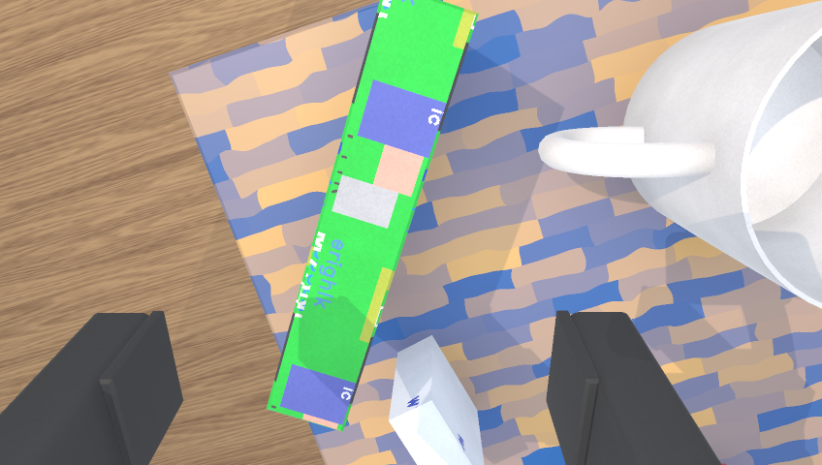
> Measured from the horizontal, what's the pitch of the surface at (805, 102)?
Around 0 degrees
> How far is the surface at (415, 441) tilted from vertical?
Around 90 degrees
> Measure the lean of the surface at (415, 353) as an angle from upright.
Around 0 degrees
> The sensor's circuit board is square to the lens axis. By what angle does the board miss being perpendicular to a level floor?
Around 75 degrees
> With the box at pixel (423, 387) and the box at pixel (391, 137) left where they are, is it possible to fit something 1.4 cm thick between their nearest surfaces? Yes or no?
Yes
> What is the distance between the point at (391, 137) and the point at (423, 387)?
Around 11.2 cm
